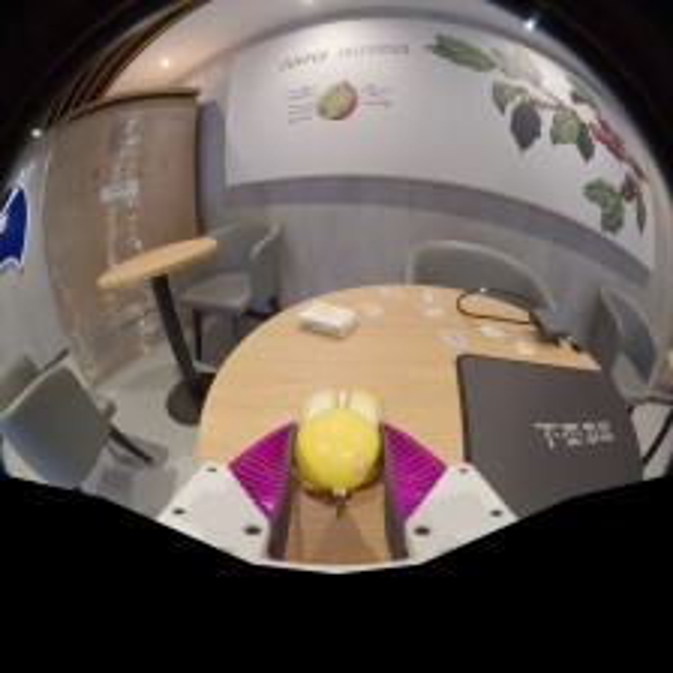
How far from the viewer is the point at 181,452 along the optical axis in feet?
3.19

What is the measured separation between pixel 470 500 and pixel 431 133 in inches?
53.80

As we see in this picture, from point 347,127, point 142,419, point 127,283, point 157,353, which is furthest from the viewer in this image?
point 157,353

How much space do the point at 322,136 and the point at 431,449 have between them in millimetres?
1477

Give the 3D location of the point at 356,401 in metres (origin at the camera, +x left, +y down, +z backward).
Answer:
(-0.012, 0.041, -0.162)

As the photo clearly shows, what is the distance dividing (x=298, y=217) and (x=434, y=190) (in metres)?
0.80

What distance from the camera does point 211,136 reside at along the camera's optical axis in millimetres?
1319

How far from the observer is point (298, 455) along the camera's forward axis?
12.8cm

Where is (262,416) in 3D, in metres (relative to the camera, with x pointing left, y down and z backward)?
(0.066, 0.071, -0.220)

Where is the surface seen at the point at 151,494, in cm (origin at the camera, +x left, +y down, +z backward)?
(80.0, 68.5, -74.2)

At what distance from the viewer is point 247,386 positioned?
253 mm

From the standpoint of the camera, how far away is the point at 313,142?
1139mm

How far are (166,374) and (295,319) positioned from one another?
5.030ft

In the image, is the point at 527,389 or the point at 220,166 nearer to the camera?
the point at 527,389

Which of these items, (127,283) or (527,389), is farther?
(127,283)

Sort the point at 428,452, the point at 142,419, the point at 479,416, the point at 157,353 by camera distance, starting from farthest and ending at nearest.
the point at 157,353, the point at 142,419, the point at 479,416, the point at 428,452

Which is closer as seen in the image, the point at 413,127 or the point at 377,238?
the point at 413,127

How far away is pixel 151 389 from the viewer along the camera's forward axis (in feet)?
4.31

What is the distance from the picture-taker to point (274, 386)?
0.834 ft

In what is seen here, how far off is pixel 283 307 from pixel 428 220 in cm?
114.0

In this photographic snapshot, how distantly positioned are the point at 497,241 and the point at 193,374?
5.467ft

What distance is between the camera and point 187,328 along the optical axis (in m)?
1.96

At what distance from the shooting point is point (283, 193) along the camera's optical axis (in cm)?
140.4
